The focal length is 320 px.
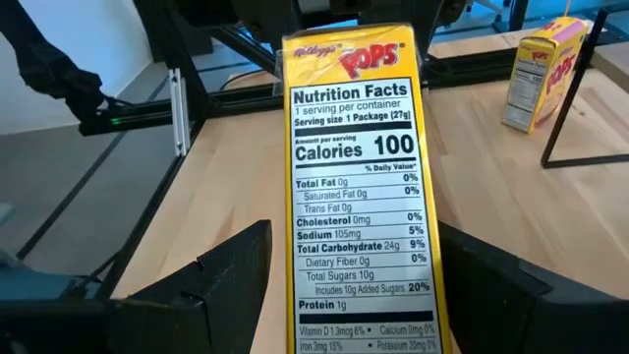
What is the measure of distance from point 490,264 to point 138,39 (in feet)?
12.740

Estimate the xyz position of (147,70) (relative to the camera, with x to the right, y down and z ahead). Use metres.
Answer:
(-1.845, -1.148, 3.367)

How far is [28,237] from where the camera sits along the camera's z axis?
1.732 m

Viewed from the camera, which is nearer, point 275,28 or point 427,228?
point 427,228

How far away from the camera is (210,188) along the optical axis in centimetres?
47.5

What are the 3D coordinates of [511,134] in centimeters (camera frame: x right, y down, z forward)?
(26.6, -6.1, 44.1)

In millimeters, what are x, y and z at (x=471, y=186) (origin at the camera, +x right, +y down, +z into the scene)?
(184, 10, 389)

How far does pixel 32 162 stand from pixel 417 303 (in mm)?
3121

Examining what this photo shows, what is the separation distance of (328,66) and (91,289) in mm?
417

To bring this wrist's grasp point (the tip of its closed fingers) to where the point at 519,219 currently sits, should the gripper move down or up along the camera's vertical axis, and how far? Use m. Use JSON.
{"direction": "down", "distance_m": 0.027}

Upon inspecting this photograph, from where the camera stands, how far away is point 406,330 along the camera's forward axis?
7.9 centimetres

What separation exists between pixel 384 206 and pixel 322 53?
5.0cm

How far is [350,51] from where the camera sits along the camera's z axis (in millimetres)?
97

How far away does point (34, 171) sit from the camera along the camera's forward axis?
7.319 ft

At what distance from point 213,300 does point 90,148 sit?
2.833m

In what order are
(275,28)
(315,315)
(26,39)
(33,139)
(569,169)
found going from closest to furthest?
(315,315) → (275,28) → (569,169) → (26,39) → (33,139)

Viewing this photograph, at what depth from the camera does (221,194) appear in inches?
18.18

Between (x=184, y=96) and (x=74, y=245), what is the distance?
60.77 inches

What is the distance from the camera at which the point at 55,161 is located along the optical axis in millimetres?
2286

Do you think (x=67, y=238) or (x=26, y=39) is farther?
(x=67, y=238)

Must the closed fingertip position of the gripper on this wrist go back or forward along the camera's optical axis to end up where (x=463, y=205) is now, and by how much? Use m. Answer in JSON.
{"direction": "forward", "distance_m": 0.263}

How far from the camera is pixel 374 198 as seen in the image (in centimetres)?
8.5

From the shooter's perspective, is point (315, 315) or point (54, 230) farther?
point (54, 230)

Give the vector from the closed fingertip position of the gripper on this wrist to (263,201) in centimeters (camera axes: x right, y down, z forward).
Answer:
(-8.8, 1.3, 32.7)

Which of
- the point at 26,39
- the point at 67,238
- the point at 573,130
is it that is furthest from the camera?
the point at 67,238

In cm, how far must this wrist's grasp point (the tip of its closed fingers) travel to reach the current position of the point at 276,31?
8.5

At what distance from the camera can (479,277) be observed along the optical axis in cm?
7.3
